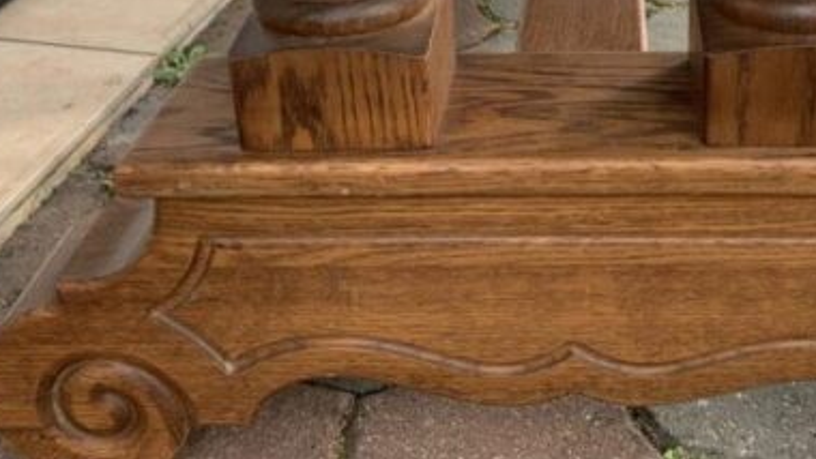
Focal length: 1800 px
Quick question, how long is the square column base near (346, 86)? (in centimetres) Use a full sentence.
The estimate for the length of the square column base near (346, 86) is 12.1 cm.

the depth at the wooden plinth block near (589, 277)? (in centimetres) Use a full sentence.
Relative to the camera, the wooden plinth block near (589, 277) sits at a depth of 101.5 cm.

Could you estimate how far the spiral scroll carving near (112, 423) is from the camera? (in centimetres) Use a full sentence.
Seen from the camera, the spiral scroll carving near (112, 423) lies at a depth of 103.7 cm.

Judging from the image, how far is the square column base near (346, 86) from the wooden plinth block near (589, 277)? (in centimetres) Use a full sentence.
The distance from the square column base near (346, 86) to the wooden plinth block near (589, 277) is 17.6 cm.

